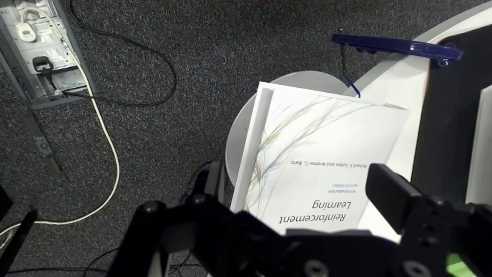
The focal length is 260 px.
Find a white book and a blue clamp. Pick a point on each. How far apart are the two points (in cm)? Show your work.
White book: at (323, 142), depth ≈ 28.5 cm
Blue clamp: at (392, 44), depth ≈ 33.0 cm
Offset in the image plane ≈ 15.8 cm
Depth offset = 33.0 - 28.5 = 4.5 cm
Distance = sqrt(offset in the image plane^2 + depth offset^2) = sqrt(15.8^2 + 4.5^2) = 16.4 cm
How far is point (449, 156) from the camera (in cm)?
43.0
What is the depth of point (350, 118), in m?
0.284
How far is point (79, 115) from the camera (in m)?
0.903
